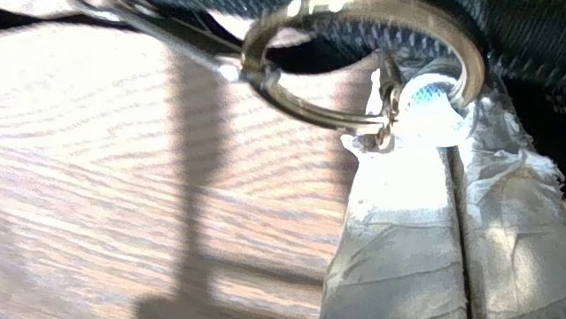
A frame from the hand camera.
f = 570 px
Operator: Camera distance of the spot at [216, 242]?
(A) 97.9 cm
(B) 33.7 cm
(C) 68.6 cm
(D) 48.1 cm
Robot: B
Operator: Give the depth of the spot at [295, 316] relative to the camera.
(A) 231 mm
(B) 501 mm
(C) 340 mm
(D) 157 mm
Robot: C
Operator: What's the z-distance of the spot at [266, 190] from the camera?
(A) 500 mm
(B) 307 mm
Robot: B
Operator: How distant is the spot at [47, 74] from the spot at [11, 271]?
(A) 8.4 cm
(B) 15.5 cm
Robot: B
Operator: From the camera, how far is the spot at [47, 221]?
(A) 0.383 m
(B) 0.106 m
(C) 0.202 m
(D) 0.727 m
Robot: A
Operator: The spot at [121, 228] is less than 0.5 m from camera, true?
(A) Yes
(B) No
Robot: A
